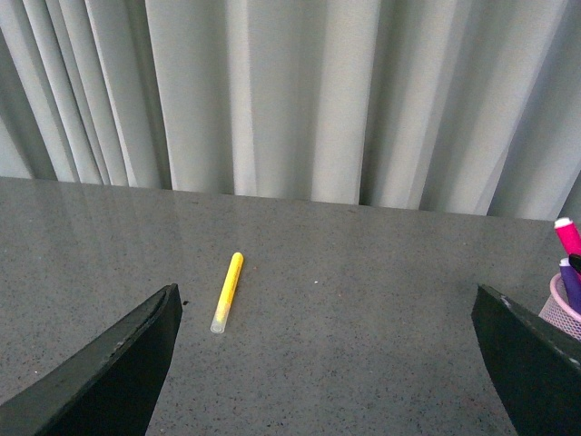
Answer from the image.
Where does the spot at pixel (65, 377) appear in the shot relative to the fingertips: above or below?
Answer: below
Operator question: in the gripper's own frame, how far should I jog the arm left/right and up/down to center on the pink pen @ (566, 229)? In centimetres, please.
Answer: right by 25.1, then down by 10.4
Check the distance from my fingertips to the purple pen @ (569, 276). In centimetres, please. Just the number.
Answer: 34.9
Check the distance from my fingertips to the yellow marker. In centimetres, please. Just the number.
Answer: 33.2
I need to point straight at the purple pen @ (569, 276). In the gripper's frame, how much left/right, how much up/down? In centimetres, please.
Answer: right by 25.5, then down by 14.3
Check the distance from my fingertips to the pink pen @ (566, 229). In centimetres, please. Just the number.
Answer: 34.4
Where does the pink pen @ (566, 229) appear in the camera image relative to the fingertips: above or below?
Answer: above
